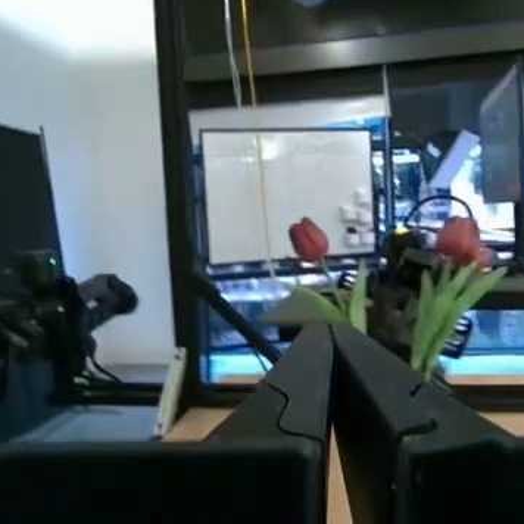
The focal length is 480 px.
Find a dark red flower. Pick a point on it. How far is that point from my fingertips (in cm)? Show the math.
Where the fingertips would meet: pixel (334, 340), depth ≈ 10.9 cm
Dark red flower: pixel (306, 236), depth ≈ 50.3 cm
Forward = object depth − fingertip depth = 50.3 − 10.9 = 39.4 cm
Right of the fingertips ≈ 0.9 cm
Down from the fingertips ≈ -4.3 cm
Straight-line distance = √(forward² + right² + down²) = √(39.4² + 0.9² + (-4.3)²) = 39.6 cm
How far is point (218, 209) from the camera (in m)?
3.36
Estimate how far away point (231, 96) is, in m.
3.58
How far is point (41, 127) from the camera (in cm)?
305.4
